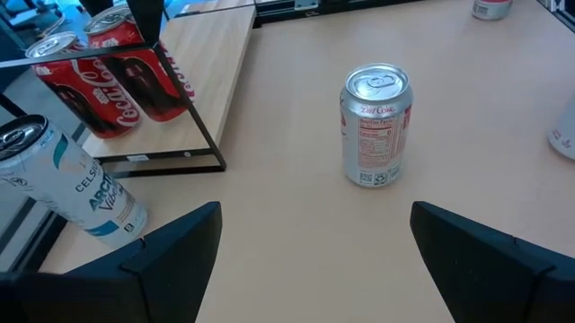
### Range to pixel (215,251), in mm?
100

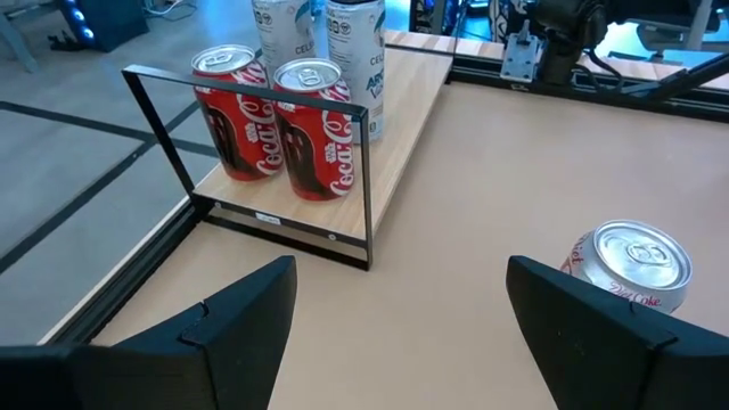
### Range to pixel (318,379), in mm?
300

